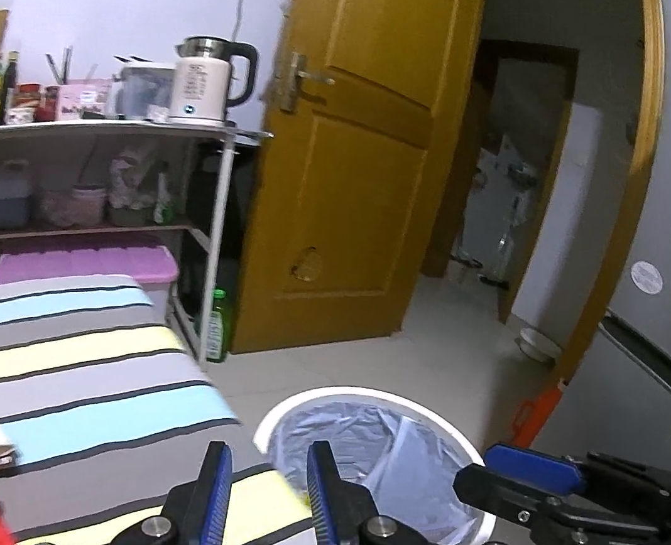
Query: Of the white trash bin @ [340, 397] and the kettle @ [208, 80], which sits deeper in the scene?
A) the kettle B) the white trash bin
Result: A
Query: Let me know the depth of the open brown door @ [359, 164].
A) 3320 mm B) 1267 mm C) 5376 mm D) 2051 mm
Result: B
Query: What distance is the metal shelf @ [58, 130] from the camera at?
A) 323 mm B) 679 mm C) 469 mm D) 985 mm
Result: B
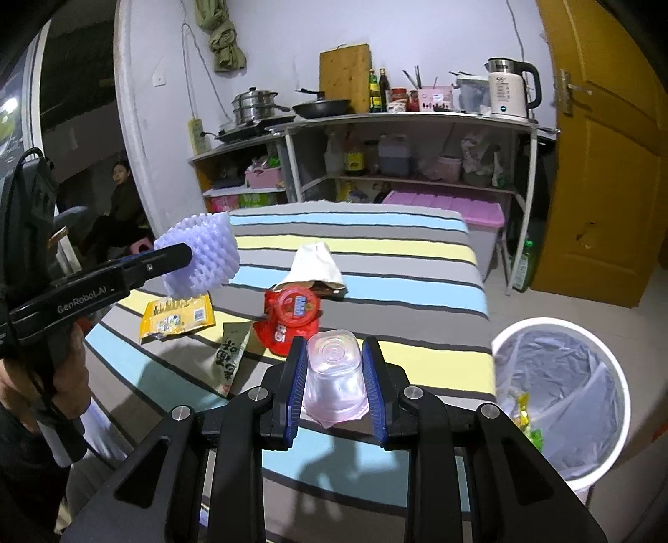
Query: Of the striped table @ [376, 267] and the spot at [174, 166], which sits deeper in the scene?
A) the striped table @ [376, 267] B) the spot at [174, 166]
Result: B
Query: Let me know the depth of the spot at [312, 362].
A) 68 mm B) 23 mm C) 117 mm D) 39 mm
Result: C
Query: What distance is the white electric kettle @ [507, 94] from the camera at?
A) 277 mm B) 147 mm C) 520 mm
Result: C
